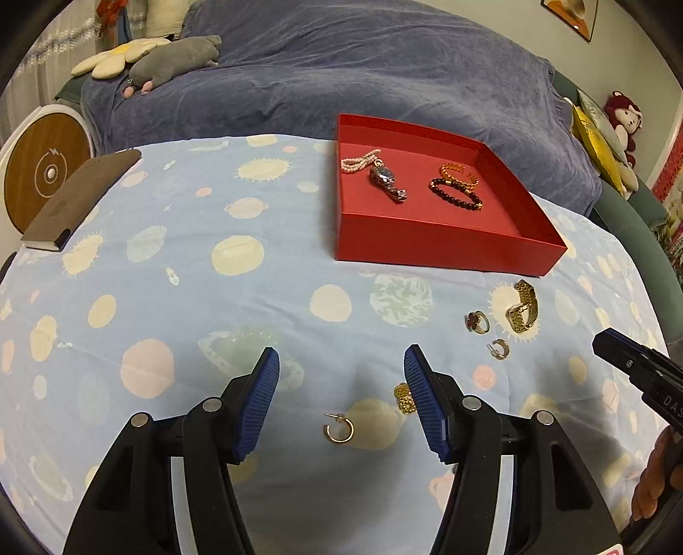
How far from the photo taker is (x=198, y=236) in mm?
211

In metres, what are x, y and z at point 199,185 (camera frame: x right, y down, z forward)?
(-0.166, -0.118, 0.256)

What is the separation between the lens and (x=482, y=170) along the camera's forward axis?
352mm

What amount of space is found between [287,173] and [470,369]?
274 millimetres

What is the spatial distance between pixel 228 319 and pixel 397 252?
0.454ft

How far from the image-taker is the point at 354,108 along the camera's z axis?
0.64 meters

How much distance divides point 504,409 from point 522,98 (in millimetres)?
1412

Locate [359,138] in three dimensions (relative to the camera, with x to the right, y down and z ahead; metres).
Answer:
(0.024, -0.218, 0.346)

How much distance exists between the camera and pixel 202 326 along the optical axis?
0.17 meters

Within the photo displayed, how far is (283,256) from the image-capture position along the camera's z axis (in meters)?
0.21

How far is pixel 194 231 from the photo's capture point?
21.4cm

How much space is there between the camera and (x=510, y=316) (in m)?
0.20

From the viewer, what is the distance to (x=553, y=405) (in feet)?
0.51

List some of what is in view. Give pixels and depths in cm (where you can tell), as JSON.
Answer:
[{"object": "red stone", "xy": [474, 321], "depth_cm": 19.5}, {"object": "silver watch", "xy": [386, 182], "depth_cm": 27.7}, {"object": "dark bead bracelet", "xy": [454, 194]}, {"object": "gold hoop earring", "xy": [340, 427]}, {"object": "pearl strand", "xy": [360, 162]}, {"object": "planet-print cloth", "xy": [171, 265], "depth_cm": 18.9}]

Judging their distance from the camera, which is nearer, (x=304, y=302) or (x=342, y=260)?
(x=304, y=302)

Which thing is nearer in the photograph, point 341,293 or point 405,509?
point 405,509

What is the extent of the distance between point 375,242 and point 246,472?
0.593 feet

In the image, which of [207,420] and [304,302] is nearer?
[207,420]
